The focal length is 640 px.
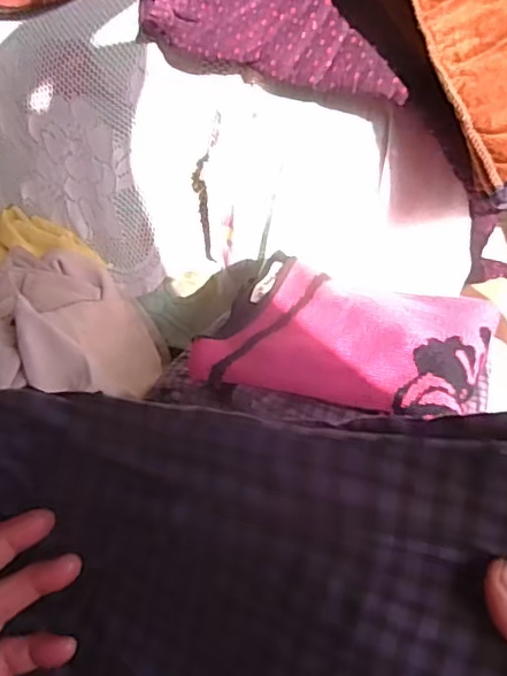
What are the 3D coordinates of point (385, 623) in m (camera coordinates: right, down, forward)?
(0.049, 0.106, 0.251)

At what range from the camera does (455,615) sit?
0.813 feet

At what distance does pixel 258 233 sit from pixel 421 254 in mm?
201

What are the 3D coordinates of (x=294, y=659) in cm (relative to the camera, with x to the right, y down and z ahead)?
(1.6, 12.8, 26.7)

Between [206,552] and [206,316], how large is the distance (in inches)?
25.42

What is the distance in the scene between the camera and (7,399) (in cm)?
28.0

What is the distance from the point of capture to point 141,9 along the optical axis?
0.77 meters

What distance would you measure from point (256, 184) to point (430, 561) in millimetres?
608

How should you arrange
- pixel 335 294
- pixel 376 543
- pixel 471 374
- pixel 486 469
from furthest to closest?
1. pixel 335 294
2. pixel 471 374
3. pixel 376 543
4. pixel 486 469

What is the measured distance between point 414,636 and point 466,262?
615 mm

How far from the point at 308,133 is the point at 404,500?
58.8 centimetres

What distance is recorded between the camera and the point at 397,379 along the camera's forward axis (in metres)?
0.59

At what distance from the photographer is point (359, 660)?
10.04 inches

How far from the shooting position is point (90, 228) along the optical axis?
3.148ft

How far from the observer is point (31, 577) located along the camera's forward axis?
30.2cm

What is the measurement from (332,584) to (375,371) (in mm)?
359

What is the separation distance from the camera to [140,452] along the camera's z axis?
0.879 feet

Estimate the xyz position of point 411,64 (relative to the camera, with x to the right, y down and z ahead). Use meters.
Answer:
(0.160, -0.280, 0.656)

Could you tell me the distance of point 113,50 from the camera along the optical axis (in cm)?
80.1

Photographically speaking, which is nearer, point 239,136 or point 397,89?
point 397,89

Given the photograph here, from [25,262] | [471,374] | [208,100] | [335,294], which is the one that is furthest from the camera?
[25,262]

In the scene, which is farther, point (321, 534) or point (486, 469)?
point (321, 534)

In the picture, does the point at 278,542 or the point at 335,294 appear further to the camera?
the point at 335,294
